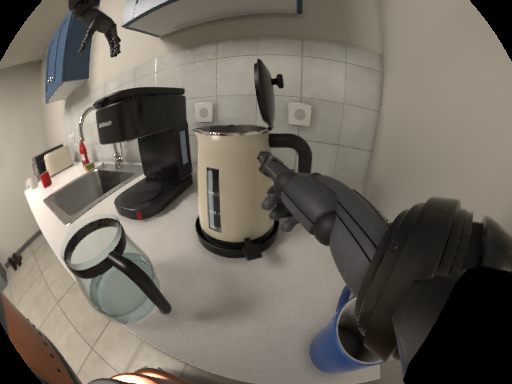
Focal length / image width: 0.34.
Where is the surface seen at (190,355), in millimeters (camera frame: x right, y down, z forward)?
(-83, 207, 137)

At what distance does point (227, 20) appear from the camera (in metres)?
0.404

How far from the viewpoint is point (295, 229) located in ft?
1.225

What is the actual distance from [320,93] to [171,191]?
556mm

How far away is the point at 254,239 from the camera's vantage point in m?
0.301

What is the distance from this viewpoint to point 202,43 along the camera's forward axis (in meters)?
0.462

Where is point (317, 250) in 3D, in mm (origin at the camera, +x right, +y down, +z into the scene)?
(122, 116, 315)

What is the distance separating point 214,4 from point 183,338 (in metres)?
0.794

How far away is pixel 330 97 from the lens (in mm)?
479

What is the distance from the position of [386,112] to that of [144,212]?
783mm

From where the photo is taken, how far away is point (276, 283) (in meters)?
0.252

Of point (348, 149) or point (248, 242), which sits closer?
point (248, 242)

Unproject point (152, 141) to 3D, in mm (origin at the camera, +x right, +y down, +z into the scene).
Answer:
(-317, -155, 449)

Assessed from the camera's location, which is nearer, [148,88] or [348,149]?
[148,88]

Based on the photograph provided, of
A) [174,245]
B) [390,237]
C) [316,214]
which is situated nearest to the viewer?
[390,237]

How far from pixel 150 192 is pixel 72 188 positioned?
745mm

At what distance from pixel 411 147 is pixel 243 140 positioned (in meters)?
0.423

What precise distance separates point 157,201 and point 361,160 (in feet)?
2.215

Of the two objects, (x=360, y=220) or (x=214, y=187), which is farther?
(x=214, y=187)

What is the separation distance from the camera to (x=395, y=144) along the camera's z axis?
0.383 m

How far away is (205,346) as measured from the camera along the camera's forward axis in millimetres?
153

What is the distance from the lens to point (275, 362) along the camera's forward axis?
13.8 cm

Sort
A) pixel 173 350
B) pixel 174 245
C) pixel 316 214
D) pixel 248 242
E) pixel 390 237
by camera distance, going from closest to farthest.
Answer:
pixel 390 237, pixel 316 214, pixel 173 350, pixel 248 242, pixel 174 245
